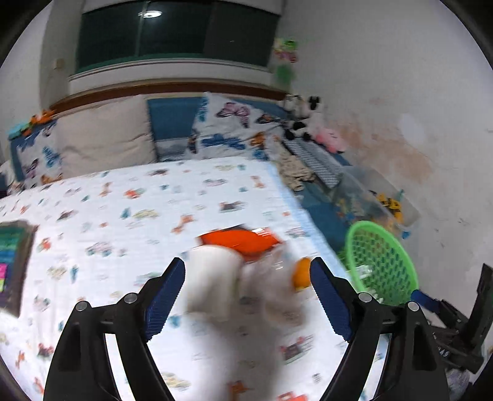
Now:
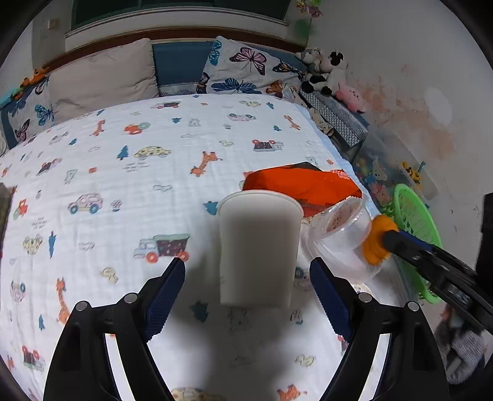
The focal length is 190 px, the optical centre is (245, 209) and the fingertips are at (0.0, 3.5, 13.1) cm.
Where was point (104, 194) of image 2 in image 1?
[113, 243]
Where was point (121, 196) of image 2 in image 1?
[125, 246]
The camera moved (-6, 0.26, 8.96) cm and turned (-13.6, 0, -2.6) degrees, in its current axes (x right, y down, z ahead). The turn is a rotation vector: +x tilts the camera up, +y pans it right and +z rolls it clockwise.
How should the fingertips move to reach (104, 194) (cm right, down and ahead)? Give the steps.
In image 1: (113, 243)
Lens distortion: too large to triangulate
Depth ~ 17.9 cm
Right of the camera ~ -16.8 cm
Down from the camera ~ -1.8 cm
Offset = (right, down, depth) - fingertips = (-16.8, -1.8, 17.9) - (0.0, 3.5, 13.1) = (-16.8, -5.3, 4.8) cm
Between the fingers? no
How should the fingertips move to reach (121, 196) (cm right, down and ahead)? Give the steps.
In image 1: (125, 246)
Lens distortion: too large to triangulate
Depth ~ 18.3 cm
Right of the camera ~ -14.2 cm
Down from the camera ~ -1.5 cm
Offset = (right, down, depth) - fingertips = (-14.2, -1.5, 18.3) - (0.0, 3.5, 13.1) = (-14.2, -5.0, 5.2) cm
Between the fingers? no
